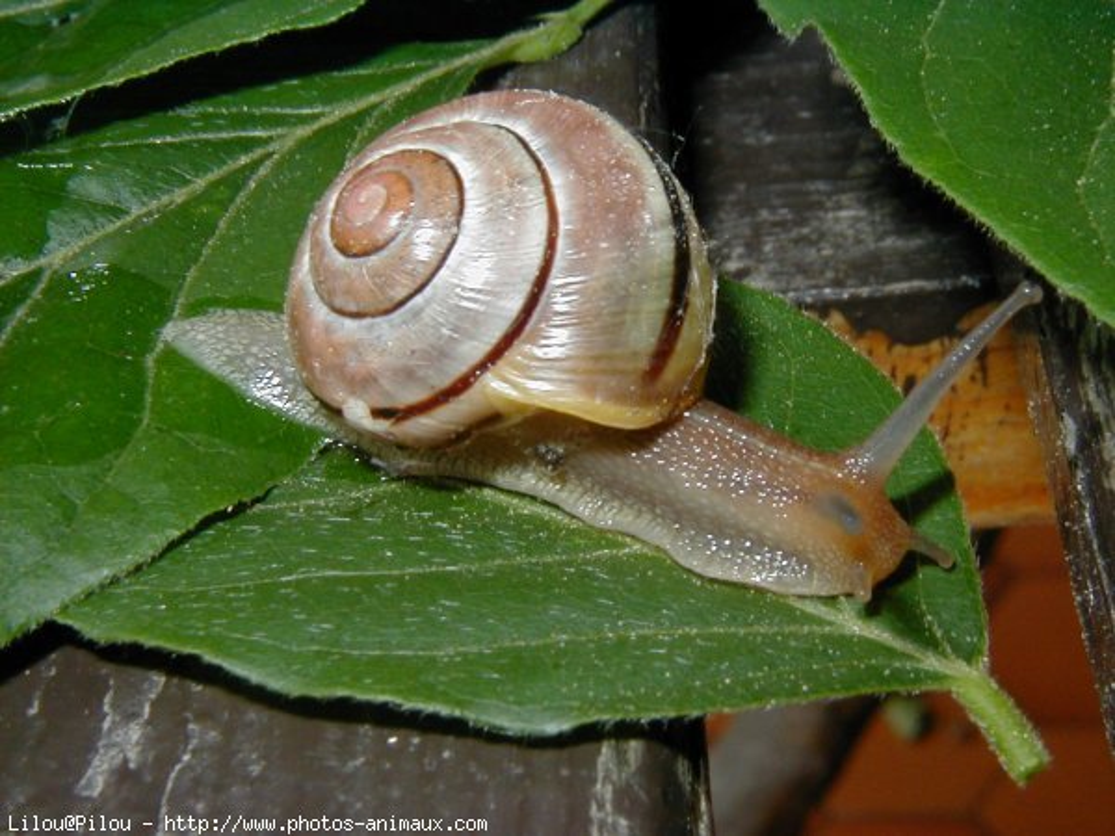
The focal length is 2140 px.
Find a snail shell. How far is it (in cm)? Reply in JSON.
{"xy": [502, 274], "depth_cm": 11.3}
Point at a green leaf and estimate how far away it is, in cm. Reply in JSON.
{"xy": [560, 584], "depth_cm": 10.4}
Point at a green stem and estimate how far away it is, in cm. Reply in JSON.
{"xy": [1002, 725], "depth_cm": 10.3}
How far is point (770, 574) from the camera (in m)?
0.108
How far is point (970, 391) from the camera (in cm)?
12.3
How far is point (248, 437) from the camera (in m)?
0.111
